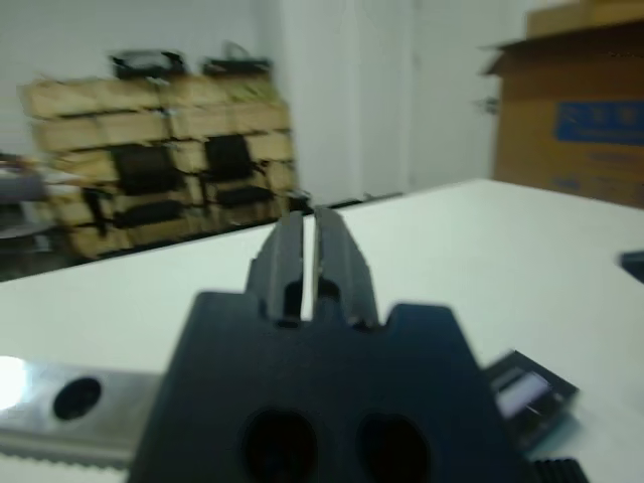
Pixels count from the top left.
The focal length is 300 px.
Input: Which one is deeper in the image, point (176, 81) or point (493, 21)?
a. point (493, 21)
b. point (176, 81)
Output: b. point (176, 81)
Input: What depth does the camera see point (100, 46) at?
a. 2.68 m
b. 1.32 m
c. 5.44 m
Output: a. 2.68 m
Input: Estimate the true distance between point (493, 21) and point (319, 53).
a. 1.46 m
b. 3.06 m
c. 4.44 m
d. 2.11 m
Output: a. 1.46 m
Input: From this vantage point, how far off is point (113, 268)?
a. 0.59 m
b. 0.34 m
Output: a. 0.59 m
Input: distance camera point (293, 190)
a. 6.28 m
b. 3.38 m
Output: b. 3.38 m
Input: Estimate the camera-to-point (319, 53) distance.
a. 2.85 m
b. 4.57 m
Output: a. 2.85 m
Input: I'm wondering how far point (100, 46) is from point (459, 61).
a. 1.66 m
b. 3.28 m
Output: b. 3.28 m
